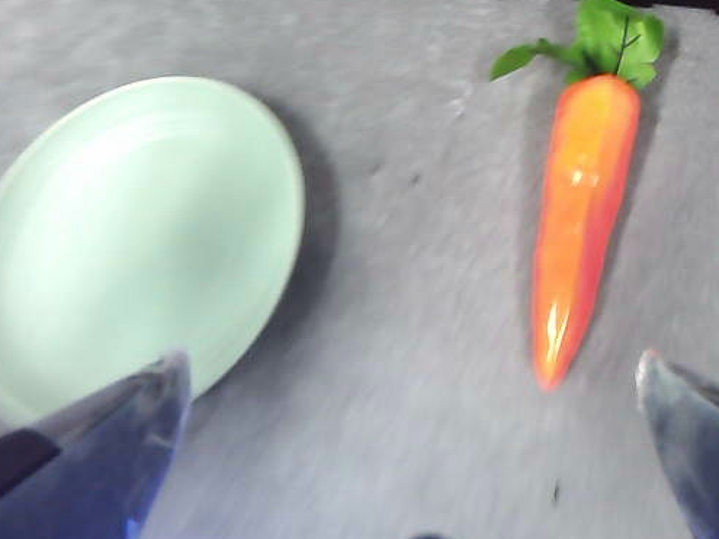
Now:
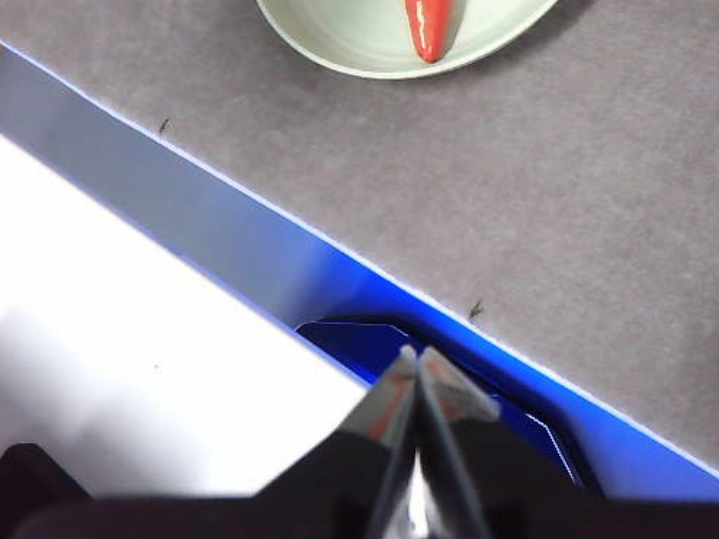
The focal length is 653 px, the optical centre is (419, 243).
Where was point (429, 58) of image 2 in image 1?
hidden
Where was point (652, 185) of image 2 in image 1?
[393, 507]
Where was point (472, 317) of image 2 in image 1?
out of view
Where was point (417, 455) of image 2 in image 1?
on the gripper
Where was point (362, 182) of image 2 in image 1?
out of view
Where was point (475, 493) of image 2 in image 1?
on the gripper
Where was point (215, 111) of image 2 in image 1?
out of view
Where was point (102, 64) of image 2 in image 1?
out of view
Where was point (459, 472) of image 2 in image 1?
on the gripper
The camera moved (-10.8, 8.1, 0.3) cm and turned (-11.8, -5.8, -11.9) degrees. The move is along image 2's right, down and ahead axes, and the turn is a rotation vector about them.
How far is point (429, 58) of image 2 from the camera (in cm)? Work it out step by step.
Same point in image 1: hidden, so can't triangulate
Depth by eye ≈ 33.4 cm
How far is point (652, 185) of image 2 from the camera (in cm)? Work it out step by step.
Same point in image 1: (393, 507)
Lens distortion: small
With the camera's turn undone = (393, 507) rotated by (11.8, 5.8, 11.9) degrees = (421, 357)
Parallax in x = 421 - 652 = -231 px
Pixels from centre = 421 - 419 = 2 px
Depth = (focal length × move right - pixels from centre × move ahead) / parallax = (653 × (-10.8) - 2 × 0.3) / (-231) = (-7052.4 - 0.6) / (-231) = -7053 / (-231) = 30.5 cm
